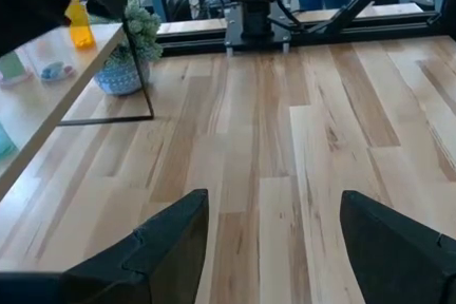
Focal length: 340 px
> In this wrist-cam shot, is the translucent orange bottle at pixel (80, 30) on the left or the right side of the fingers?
left
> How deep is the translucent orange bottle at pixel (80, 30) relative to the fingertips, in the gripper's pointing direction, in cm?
29.0
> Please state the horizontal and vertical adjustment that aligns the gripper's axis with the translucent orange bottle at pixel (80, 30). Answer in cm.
19.4 left; 4.9 up
